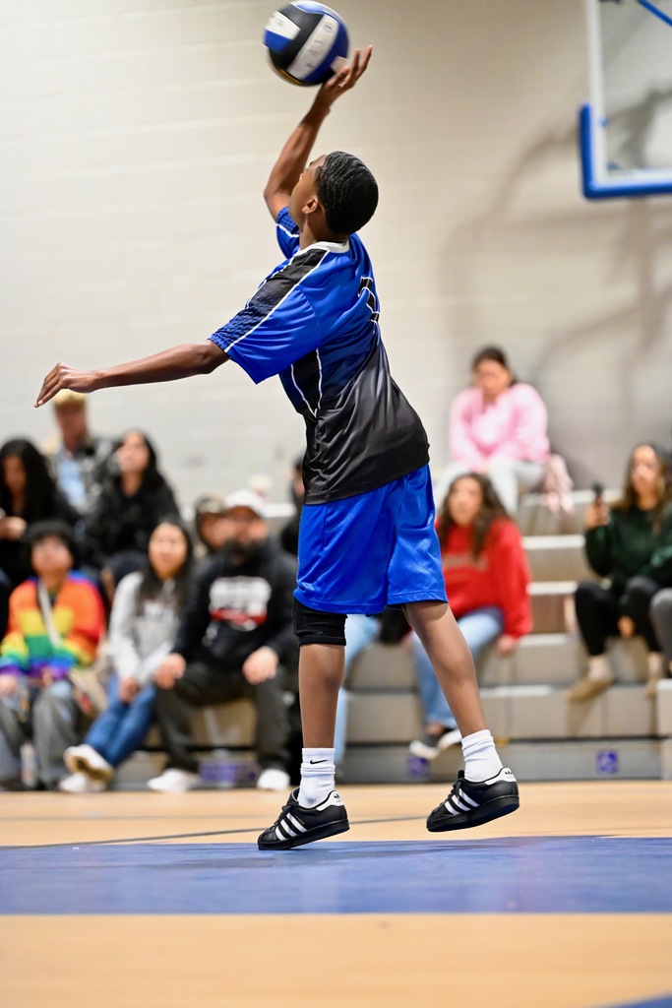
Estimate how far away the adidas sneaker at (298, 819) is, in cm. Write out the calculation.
Opposite edges: (257, 841), (347, 813)
Physical span across the line of sight ≈ 23.5 cm
Span in the image = sqrt((347 - 257)^2 + (841 - 813)^2) = 94 px
Focal length ≈ 4180 px
Depth = focal length * physical span / span in the image = 4180 * 23.5 / 94 = 1045.0 cm
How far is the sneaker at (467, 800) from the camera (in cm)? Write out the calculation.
Opposite edges: (427, 817), (519, 806)
Physical span across the line of sight ≈ 23.1 cm
Span in the image = sqrt((519 - 427)^2 + (817 - 806)^2) = 93 px
Depth = focal length * physical span / span in the image = 4180 * 23.1 / 93 = 1038.3 cm
